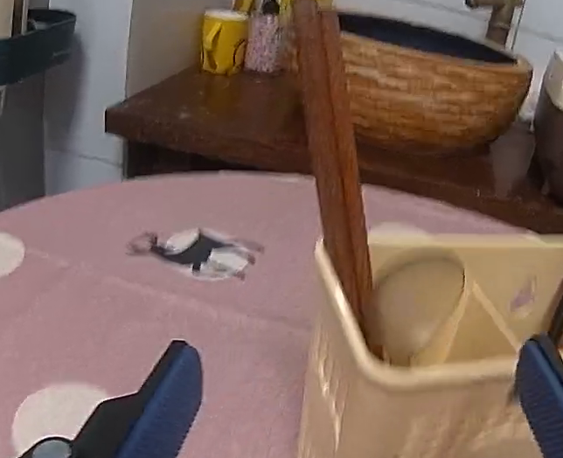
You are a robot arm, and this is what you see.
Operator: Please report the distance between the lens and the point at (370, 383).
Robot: Around 13.7 cm.
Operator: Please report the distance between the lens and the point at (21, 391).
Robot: Around 29.0 cm.
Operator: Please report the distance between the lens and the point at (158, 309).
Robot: Around 37.7 cm.
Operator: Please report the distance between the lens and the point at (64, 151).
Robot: Around 86.0 cm.
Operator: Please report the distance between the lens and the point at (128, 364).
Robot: Around 32.7 cm.
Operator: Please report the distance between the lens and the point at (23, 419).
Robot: Around 27.2 cm.
